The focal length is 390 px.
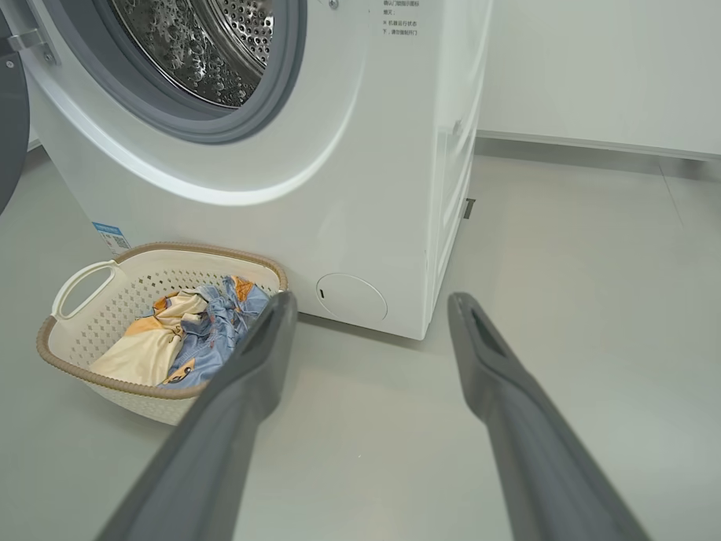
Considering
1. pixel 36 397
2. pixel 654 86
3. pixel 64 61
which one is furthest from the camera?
pixel 654 86

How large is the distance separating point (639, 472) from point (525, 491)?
530 mm

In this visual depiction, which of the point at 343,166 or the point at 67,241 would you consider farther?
the point at 67,241

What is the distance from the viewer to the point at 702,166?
98.1 centimetres

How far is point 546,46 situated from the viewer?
84.7cm

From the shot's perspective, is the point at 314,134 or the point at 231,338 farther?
the point at 231,338

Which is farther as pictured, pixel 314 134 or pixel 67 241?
pixel 67 241

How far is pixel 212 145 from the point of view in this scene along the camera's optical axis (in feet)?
1.594

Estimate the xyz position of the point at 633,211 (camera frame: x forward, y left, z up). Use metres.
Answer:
(0.848, -0.588, 0.127)

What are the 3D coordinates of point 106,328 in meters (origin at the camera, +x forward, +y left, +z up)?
(0.545, 0.366, -0.082)

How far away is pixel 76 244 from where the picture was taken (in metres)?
0.857

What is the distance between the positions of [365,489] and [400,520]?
5.3 cm

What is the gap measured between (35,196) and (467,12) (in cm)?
116.9

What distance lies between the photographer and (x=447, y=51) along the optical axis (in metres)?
0.341

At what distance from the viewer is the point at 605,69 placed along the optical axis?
840 mm

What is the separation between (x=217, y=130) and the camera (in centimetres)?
46.7

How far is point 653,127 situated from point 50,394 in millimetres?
1270

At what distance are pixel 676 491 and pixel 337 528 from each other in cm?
39.4

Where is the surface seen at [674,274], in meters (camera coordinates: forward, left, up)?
(0.696, -0.564, -0.006)

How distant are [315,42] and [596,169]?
2.922 ft

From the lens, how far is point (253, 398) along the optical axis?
8.0 cm

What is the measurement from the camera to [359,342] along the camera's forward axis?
61.6 cm

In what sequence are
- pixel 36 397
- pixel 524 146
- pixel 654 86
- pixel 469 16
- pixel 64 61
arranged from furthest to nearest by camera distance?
1. pixel 524 146
2. pixel 654 86
3. pixel 36 397
4. pixel 64 61
5. pixel 469 16
